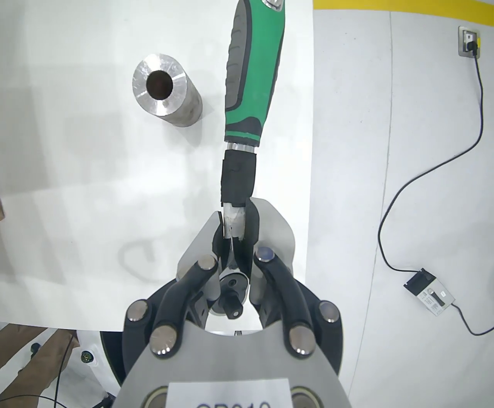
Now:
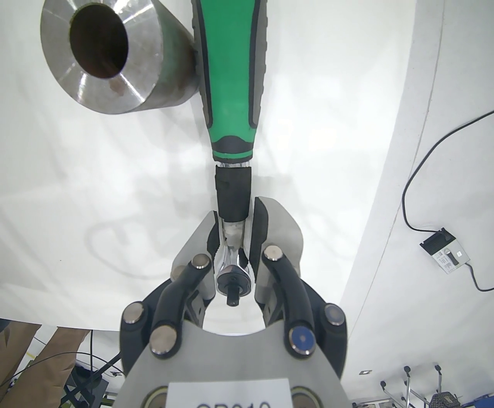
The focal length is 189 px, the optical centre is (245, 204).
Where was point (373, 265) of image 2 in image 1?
[361, 310]
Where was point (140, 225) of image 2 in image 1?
[146, 208]
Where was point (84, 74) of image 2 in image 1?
[149, 97]
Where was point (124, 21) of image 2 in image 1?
[172, 78]
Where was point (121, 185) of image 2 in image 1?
[140, 174]
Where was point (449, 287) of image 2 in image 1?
[442, 334]
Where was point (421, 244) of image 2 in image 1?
[405, 285]
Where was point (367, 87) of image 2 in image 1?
[293, 119]
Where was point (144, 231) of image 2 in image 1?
[148, 213]
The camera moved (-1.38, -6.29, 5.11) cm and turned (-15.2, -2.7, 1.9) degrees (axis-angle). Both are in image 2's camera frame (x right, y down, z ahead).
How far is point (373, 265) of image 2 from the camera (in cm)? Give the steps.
In image 1: (361, 310)
Lens distortion: small
Without the rotation = (361, 310) rotated by (15.2, 2.7, -1.9) degrees = (364, 250)
Parallax in y = 250 - 265 = -15 px
Pixels from centre = 250 - 204 = 46 px
Depth = (focal length · move down - pixels from centre · move ahead) / parallax = (189 · (-6.29) - 46 · 5.11) / (-15) = (-1188.81 - 235.06) / (-15) = -1423.87 / (-15) = 94.9 cm
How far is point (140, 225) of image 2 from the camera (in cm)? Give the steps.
In image 1: (146, 208)
Lens distortion: small
Without the rotation = (146, 208) rotated by (15.2, 2.7, -1.9) degrees = (154, 161)
Parallax in y = 161 - 225 = -64 px
Pixels from centre = 161 - 204 = -43 px
Depth = (focal length · move down - pixels from centre · move ahead) / parallax = (189 · (-6.29) - (-43) · 5.11) / (-64) = (-1188.81 - (-219.73)) / (-64) = -969.08 / (-64) = 15.1 cm
